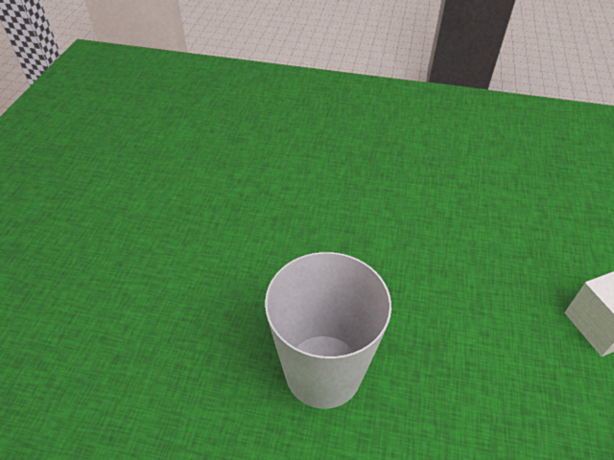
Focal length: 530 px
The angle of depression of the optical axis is 49 degrees.
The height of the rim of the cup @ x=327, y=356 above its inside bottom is 10.8 cm.
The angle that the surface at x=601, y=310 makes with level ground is 90 degrees.
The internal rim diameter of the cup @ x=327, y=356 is 8.9 cm.
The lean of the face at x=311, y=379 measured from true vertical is 6 degrees.
